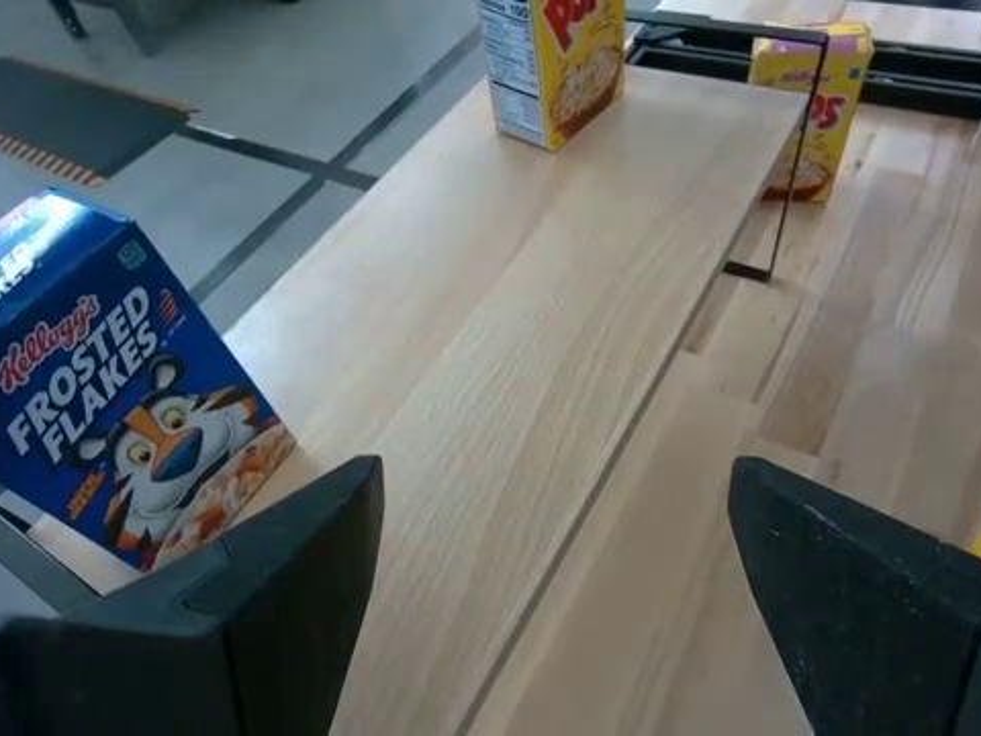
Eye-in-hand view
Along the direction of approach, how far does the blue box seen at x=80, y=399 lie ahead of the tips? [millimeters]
76 millimetres
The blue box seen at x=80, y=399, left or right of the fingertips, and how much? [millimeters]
131 millimetres to the left
